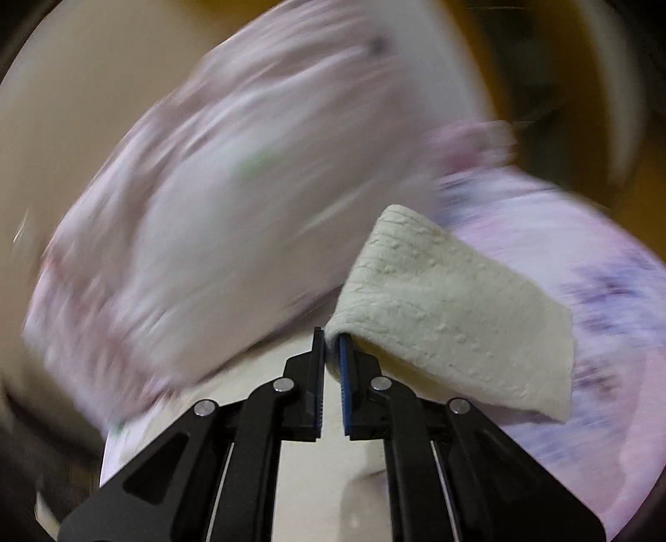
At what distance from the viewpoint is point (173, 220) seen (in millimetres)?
211

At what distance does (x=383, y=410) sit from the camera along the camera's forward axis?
68 mm

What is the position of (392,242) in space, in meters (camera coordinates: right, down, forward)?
(0.032, -0.016, 0.134)

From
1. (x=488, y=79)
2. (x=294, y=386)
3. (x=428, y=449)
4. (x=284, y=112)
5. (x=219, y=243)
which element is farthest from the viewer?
(x=488, y=79)

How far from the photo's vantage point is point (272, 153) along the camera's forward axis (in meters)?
0.190

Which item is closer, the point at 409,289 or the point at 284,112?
the point at 409,289

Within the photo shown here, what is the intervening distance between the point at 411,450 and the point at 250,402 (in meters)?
0.046

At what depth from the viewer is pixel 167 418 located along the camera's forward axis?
0.322 meters

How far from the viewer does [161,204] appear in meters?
0.210

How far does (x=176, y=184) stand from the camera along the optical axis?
8.01 inches

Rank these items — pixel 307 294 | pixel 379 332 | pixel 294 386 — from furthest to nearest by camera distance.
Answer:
1. pixel 307 294
2. pixel 379 332
3. pixel 294 386

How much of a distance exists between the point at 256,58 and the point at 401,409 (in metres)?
0.277

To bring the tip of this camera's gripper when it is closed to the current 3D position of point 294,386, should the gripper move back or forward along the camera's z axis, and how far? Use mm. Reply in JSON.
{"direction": "back", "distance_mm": 55}

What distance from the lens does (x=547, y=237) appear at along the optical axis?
200mm

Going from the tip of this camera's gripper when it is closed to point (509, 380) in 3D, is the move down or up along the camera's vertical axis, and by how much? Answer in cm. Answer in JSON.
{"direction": "down", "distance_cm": 2.0}

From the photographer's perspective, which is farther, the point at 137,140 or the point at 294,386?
the point at 137,140

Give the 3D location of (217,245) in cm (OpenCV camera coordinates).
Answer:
(-10.4, -2.4, 21.7)

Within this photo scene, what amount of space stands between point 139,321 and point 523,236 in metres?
0.482

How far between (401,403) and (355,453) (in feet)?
0.512

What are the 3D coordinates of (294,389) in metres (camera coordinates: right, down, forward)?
(-0.012, 0.036, 0.073)

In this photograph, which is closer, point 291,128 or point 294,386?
point 294,386

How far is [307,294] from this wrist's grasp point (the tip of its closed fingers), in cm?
14.8

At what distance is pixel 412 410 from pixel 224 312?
239mm

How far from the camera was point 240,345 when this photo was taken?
0.298m

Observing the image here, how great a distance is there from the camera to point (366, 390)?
0.247 feet

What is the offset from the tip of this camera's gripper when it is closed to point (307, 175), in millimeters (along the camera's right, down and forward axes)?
(-21, -117, 73)

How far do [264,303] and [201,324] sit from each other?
83 mm
